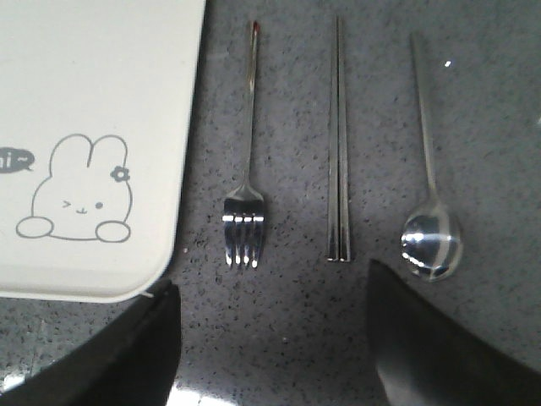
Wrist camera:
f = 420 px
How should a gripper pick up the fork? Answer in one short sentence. Grip it across its thin handle, keeping clear of the tines.
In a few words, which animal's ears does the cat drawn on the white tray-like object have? Rabbit ears; it's a bunny.
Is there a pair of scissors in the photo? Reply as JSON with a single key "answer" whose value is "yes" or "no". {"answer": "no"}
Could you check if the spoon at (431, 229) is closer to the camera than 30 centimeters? yes
